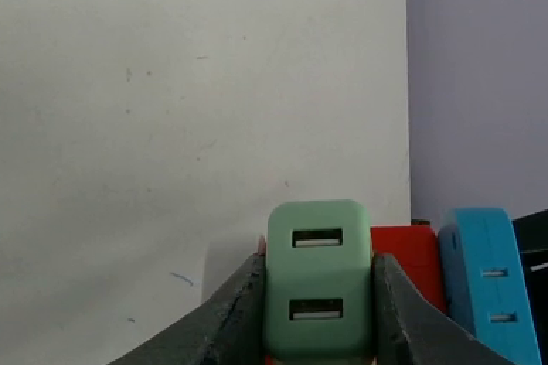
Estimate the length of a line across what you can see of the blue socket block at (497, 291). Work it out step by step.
Physical size ≈ 2.4 cm
Opposite edges: (448, 302), (526, 286)
Size in the image = sqrt((526 - 448)^2 + (302 - 286)^2) = 80 px
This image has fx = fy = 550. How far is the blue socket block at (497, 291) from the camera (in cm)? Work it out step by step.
Depth = focal length * physical size / size in the image = 550 * 2.4 / 80 = 16.5 cm
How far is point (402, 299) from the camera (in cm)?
10.7
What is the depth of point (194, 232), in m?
0.366
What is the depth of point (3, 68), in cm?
24.5
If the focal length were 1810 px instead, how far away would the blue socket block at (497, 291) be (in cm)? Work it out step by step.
Depth = focal length * physical size / size in the image = 1810 * 2.4 / 80 = 54.3 cm
